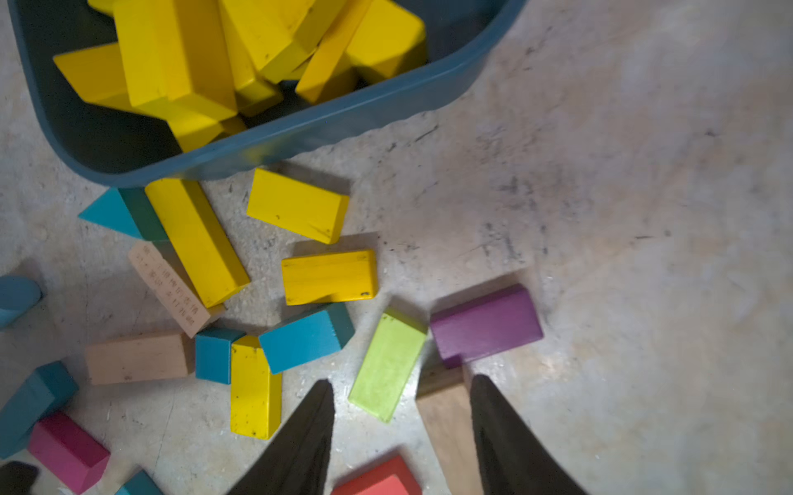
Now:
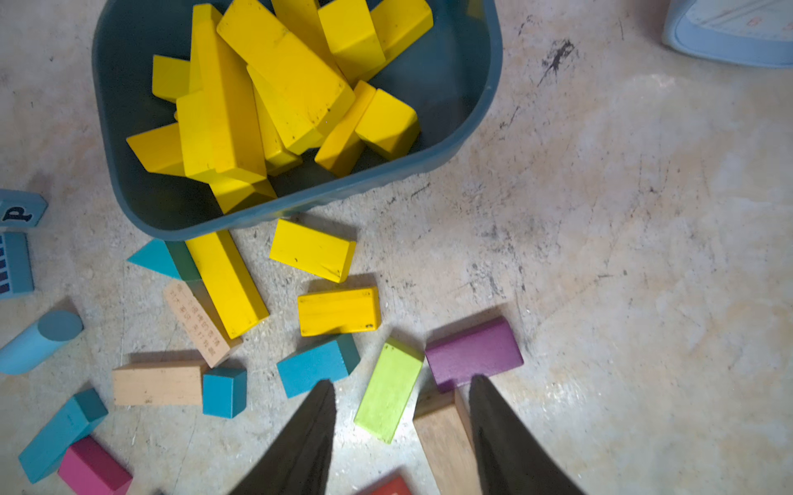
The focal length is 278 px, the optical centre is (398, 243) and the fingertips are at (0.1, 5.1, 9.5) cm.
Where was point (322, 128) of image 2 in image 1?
[302, 38]
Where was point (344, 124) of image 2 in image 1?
[332, 42]
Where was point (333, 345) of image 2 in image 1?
[323, 316]
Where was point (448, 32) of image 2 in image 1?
out of view
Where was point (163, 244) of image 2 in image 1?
[118, 195]
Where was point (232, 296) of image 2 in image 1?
[206, 260]
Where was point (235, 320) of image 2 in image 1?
[211, 287]
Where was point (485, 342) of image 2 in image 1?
[498, 313]
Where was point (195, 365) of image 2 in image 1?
[175, 335]
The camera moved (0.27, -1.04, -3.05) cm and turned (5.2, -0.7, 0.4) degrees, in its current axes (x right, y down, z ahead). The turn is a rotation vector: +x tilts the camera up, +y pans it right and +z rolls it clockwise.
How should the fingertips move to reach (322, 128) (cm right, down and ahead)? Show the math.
Same point in image 1: (302, 38)
Lens distortion: small
Corrected for the turn = (302, 38) rotated by (-5.2, 0.7, -0.4) degrees = (310, 76)
Disparity in y = 76 - 128 = -52 px
Pixels from centre = 76 - 243 = -167 px
Depth = (focal length * move down - pixels from centre * move ahead) / disparity = (278 * (-1.04) - (-167) * (-3.05)) / (-52) = (-289.12 - 509.35) / (-52) = -798.47 / (-52) = 15.4 cm
Right of the camera ~ -4.2 cm
Down from the camera ~ -5.9 cm
Offset = (right, down, depth) - fingertips = (-4.2, -5.9, 15.4) - (0.1, 5.1, 9.5) = (-4.3, -11.0, 5.9) cm
Between the fingers? no
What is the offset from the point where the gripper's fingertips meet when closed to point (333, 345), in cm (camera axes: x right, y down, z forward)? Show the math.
Same point in image 1: (323, 316)
Lens distortion: small
Corrected for the turn = (323, 316) rotated by (-5.2, 0.7, -0.4) degrees = (325, 344)
Disparity in x = 325 - 333 = -8 px, too small to triangulate
Depth ~ 19.1 cm
Right of the camera ~ -4.5 cm
Down from the camera ~ 6.6 cm
Offset = (right, down, depth) - fingertips = (-4.5, 6.6, 19.1) - (0.1, 5.1, 9.5) = (-4.6, 1.5, 9.6) cm
Between the fingers? no
